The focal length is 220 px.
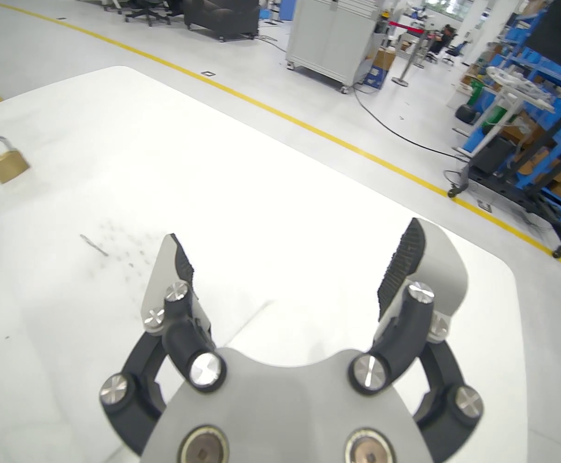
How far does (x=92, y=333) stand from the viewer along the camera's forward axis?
0.204 metres

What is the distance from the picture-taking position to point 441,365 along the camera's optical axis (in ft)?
0.239

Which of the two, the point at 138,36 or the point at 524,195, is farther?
the point at 138,36

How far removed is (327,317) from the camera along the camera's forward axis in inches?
10.19

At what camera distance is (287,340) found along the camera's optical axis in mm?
237

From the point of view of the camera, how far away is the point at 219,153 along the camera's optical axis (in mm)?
394

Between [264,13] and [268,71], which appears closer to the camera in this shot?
[268,71]

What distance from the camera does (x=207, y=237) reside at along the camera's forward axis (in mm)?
288

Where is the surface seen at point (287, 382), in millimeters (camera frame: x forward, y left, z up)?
(57, -2, -38)

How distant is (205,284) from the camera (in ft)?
0.829

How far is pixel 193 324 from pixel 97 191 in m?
0.326

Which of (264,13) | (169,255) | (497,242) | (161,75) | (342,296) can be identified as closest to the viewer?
(169,255)

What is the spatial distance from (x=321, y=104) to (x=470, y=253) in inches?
91.08

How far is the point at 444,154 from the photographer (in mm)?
2119

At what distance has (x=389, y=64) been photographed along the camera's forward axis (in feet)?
9.292

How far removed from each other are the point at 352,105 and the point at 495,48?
13.081ft

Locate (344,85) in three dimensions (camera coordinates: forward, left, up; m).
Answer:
(2.571, -0.790, 1.785)

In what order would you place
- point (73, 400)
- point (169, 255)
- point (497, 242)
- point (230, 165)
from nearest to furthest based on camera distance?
1. point (169, 255)
2. point (73, 400)
3. point (230, 165)
4. point (497, 242)

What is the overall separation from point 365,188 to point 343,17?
9.425ft

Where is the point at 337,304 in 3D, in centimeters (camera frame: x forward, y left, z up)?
(27.1, -7.0, -8.7)

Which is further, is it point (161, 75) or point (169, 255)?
point (161, 75)

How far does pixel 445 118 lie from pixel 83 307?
3.867 meters

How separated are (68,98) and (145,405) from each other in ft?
2.019
